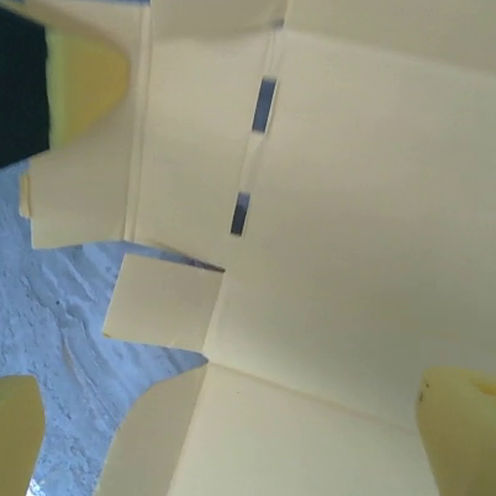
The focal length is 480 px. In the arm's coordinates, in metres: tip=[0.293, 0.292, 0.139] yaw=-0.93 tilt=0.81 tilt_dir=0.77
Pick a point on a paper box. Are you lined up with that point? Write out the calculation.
Paper box: pixel (401, 216)
Spot straight below the gripper: (266, 394)
Error right in the image: about 0.054 m
Error up in the image: about 0.059 m
Image right, in the arm's axes = (cos(yaw), sin(yaw)) = (cos(-0.93), sin(-0.93)) = (0.598, -0.802)
Image up, in the arm's axes = (-sin(yaw), cos(yaw)) = (0.802, 0.598)
Move = error right * image right + error up * image up = 0.054 * (0.598, -0.802) + 0.059 * (0.802, 0.598) = (0.080, -0.008) m
Target = tip + move = (0.293, 0.292) + (0.080, -0.008) = (0.373, 0.284) m
Distance to move = sqrt(0.080^2 + (-0.008)^2) = 0.080 m
Lined up (within 0.02 m)? 0.080 >= 0.02, so no
